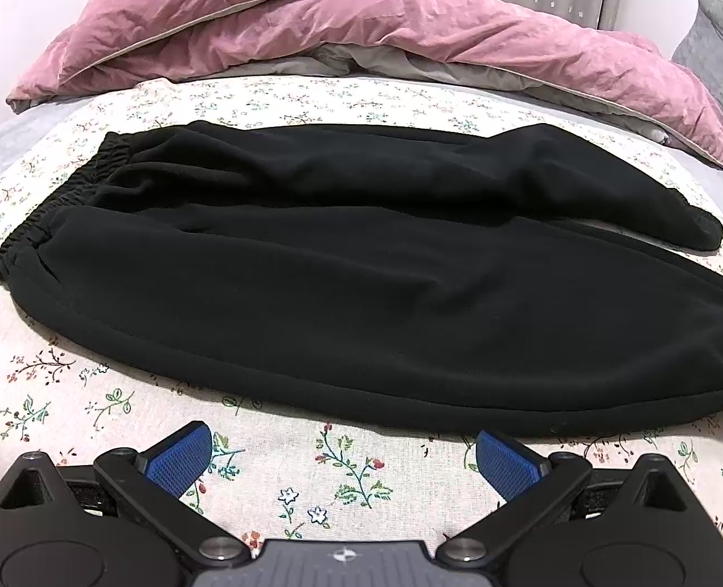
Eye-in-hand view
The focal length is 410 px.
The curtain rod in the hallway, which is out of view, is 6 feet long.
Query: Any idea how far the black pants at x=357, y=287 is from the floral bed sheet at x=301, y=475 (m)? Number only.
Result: 0.117
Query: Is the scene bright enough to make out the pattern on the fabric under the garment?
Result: Yes, the lighting is bright and the printed pattern is clearly visible.
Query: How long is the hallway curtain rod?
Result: 6 feet
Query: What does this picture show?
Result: A pair of black pants lies on a floral bed covering in front of a gripper, with rumpled pink and grey bedding behind it.
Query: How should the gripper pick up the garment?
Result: Pinch a fold of the fabric gently and lift slowly so it doesn't snag the cover beneath.
